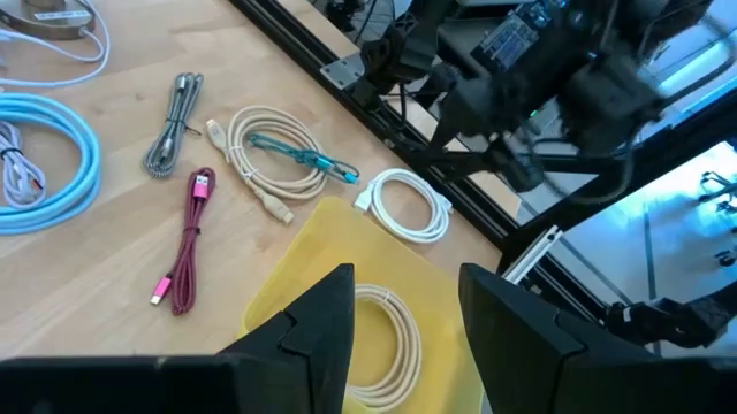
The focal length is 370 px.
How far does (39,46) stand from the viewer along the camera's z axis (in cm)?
41.4

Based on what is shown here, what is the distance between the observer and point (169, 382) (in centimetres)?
3.6

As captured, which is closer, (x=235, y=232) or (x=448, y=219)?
(x=235, y=232)

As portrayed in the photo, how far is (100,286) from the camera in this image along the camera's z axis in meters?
0.326

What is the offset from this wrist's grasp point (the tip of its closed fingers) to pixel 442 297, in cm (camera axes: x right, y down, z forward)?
(8.3, 9.6, 38.2)

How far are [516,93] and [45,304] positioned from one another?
46.6 cm

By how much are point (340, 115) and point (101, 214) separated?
0.378 metres

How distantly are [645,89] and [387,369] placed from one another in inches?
14.77

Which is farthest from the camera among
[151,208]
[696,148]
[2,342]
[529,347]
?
[696,148]

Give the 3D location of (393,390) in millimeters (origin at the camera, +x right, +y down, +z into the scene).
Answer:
(23, 199, 410)

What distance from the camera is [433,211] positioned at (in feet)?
2.009

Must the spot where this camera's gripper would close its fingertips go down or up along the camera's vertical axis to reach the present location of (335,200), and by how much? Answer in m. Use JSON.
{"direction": "up", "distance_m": 0.030}

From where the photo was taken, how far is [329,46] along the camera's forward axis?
0.718m

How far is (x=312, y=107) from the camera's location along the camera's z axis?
1.972 ft

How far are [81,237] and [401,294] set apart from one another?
352 mm

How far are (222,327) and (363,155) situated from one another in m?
0.341

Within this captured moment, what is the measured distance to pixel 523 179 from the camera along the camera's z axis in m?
0.394

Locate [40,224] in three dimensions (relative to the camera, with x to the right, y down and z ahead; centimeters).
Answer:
(-29.0, 1.3, 32.3)

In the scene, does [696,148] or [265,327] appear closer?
[265,327]

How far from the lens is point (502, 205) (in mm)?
731

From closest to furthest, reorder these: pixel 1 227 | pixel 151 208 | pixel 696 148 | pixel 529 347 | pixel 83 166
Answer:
pixel 529 347 < pixel 1 227 < pixel 83 166 < pixel 151 208 < pixel 696 148

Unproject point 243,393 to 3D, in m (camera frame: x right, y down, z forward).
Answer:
(-0.013, 0.018, 0.037)

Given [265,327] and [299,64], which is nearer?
[265,327]

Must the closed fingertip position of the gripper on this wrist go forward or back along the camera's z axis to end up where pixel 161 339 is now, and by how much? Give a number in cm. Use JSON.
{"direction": "forward", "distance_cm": 22.0}

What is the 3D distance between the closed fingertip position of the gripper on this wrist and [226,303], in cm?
31.7

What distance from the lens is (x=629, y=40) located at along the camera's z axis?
0.337 metres

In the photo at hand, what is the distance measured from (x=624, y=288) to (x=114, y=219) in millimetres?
3212
